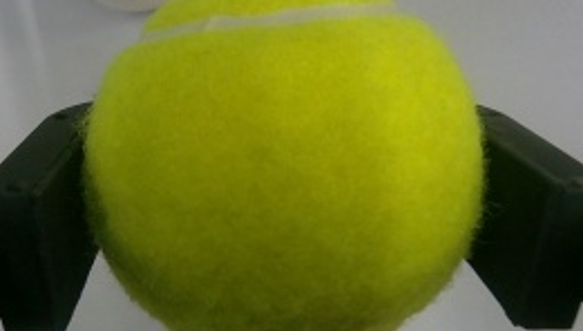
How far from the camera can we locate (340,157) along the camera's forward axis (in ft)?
0.218

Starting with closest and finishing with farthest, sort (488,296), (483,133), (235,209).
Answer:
(235,209)
(483,133)
(488,296)

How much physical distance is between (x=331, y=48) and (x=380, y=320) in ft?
0.130

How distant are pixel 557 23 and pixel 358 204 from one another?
0.220 metres

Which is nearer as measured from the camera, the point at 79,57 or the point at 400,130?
the point at 400,130

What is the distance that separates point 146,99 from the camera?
7.0 cm

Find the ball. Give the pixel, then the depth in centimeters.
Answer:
[282, 166], 6.6 centimeters

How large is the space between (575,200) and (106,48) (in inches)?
8.72

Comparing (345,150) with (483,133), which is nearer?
(345,150)

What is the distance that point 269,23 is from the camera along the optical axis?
7.2 centimetres

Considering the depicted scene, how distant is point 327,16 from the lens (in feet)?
0.240

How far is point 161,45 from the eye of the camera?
0.239 ft

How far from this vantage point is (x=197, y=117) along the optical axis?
0.067 metres

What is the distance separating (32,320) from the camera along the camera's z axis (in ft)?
0.240

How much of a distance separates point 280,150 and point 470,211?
1.33 inches

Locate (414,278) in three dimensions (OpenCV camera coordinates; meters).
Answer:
(0.017, 0.016, 0.072)

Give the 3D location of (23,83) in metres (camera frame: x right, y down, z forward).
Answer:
(-0.139, -0.042, 0.236)

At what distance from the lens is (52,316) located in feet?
0.239
